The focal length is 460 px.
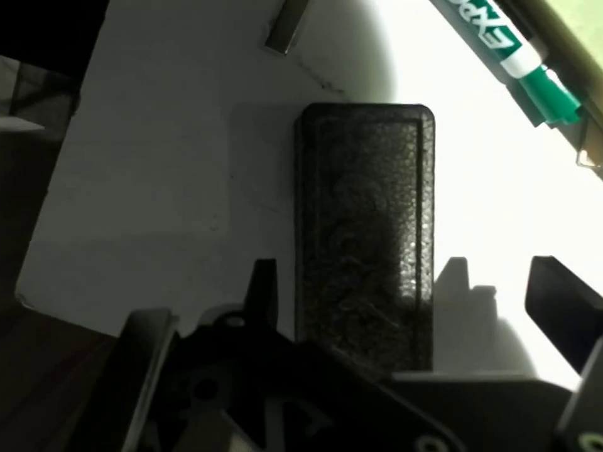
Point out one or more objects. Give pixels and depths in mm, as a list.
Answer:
- thin metal bar (287, 24): 189 mm
- eraser (363, 207): 168 mm
- green marker (549, 94): 179 mm
- white table (159, 169): 193 mm

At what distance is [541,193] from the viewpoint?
0.197m

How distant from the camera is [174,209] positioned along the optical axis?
0.633 feet

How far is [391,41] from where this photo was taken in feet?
0.623

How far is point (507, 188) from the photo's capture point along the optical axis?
19.7 centimetres

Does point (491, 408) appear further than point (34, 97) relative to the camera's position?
No

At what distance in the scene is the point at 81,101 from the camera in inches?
7.54

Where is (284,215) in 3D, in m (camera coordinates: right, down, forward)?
(-0.007, -0.004, 0.195)

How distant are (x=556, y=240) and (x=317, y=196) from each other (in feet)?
0.371

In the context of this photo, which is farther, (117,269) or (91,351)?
(91,351)

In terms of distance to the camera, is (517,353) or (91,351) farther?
(91,351)

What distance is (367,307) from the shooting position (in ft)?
0.560

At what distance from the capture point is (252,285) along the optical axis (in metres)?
0.131

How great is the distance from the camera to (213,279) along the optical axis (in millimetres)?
193

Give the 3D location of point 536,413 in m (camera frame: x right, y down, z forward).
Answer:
(0.044, 0.035, 0.084)

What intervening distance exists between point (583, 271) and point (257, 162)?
0.499 ft

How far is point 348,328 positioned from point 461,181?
81 millimetres

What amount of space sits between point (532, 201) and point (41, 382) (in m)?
0.375
